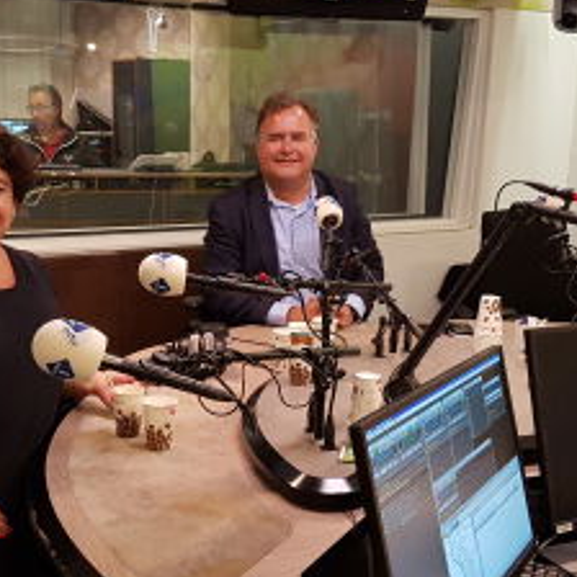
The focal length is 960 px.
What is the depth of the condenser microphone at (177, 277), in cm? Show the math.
Edges: (141, 286), (281, 286)
Real size across the line of sight ≈ 26.9 cm
Apparent size = 281 − 141 = 140 px
Depth = focal length × real size / apparent size = 960 × 26.9 / 140 = 184.5 cm
